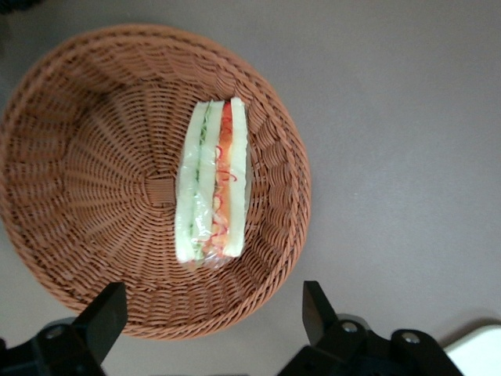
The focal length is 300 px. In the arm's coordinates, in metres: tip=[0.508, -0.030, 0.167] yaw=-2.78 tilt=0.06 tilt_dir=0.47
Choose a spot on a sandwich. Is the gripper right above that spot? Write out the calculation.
Sandwich: pixel (214, 183)
Going straight down, the gripper lands at: (239, 253)
Gap right in the image ≈ -0.020 m
Gap up in the image ≈ 0.046 m
Image right, in the arm's axes = (cos(yaw), sin(yaw)) = (cos(-2.78), sin(-2.78)) = (-0.935, -0.354)
Image up, in the arm's axes = (-sin(yaw), cos(yaw)) = (0.354, -0.935)
Move = gap right * image right + gap up * image up = -0.020 * (-0.935, -0.354) + 0.046 * (0.354, -0.935) = (0.035, -0.036) m
Target = tip + move = (0.508, -0.030) + (0.035, -0.036) = (0.543, -0.066) m
Length of the move = sqrt(0.035^2 + (-0.036)^2) = 0.050 m
Lined up (within 0.02 m)? 0.050 >= 0.02, so no
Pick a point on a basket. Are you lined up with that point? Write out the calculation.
Basket: pixel (86, 117)
Going straight down, the gripper lands at: (239, 253)
Gap right in the image ≈ -0.159 m
Gap up in the image ≈ 0.103 m
Image right, in the arm's axes = (cos(yaw), sin(yaw)) = (cos(-2.78), sin(-2.78)) = (-0.935, -0.354)
Image up, in the arm's axes = (-sin(yaw), cos(yaw)) = (0.354, -0.935)
Move = gap right * image right + gap up * image up = -0.159 * (-0.935, -0.354) + 0.103 * (0.354, -0.935) = (0.185, -0.040) m
Target = tip + move = (0.508, -0.030) + (0.185, -0.040) = (0.693, -0.070) m
Length of the move = sqrt(0.185^2 + (-0.040)^2) = 0.189 m
Lined up (within 0.02 m)? 0.189 >= 0.02, so no
